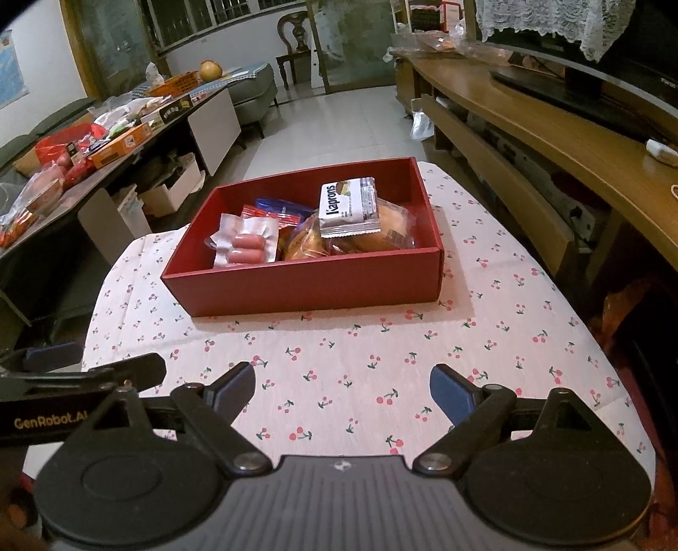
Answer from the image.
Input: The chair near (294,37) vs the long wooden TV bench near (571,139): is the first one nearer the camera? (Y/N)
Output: N
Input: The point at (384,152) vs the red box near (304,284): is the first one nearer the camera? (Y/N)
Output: N
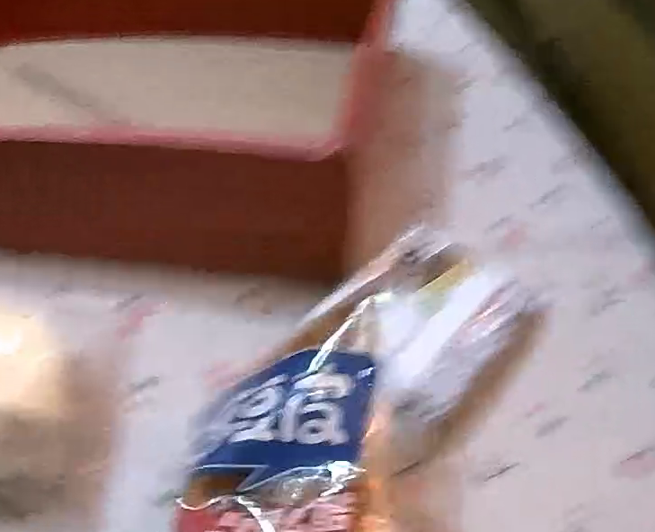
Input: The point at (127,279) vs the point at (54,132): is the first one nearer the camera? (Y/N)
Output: N
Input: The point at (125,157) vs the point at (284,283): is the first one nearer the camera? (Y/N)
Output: Y
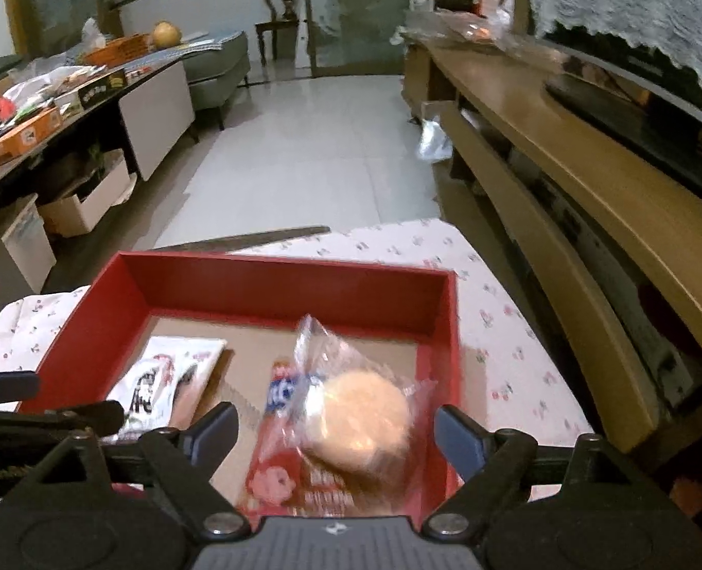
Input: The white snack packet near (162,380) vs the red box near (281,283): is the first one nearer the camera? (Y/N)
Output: Y
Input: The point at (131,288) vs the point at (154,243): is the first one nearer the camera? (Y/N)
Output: Y
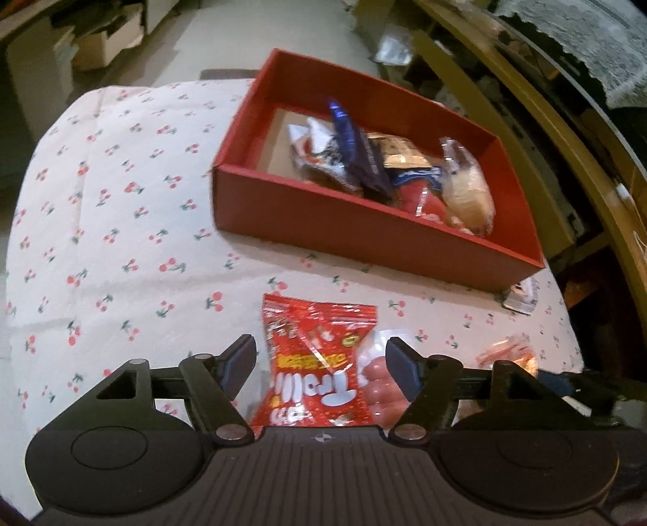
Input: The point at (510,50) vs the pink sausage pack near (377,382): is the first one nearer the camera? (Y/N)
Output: N
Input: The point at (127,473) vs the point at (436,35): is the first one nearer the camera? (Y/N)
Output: Y
